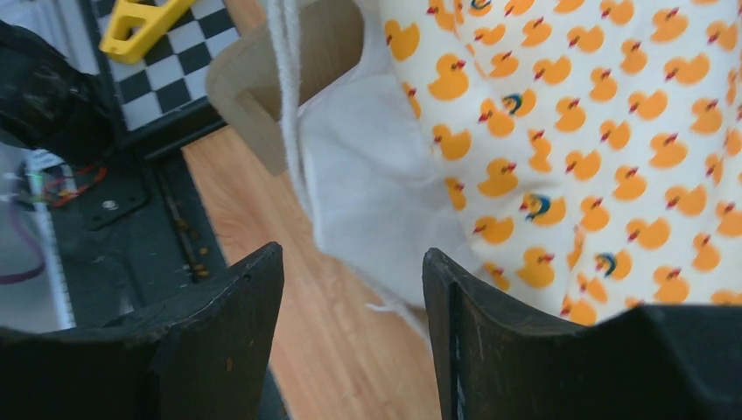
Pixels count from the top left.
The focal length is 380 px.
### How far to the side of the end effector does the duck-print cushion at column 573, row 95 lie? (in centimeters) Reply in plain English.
With respect to the gripper tips, the lateral displacement of the duck-print cushion at column 573, row 95 is 10.5 cm right.

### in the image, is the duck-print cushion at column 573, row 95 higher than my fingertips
Yes.

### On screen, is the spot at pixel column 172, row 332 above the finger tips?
No.

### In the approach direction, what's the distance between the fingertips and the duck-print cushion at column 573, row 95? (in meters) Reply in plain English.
Depth-wise, along the approach, the duck-print cushion at column 573, row 95 lies in front of the fingers by 0.075 m.

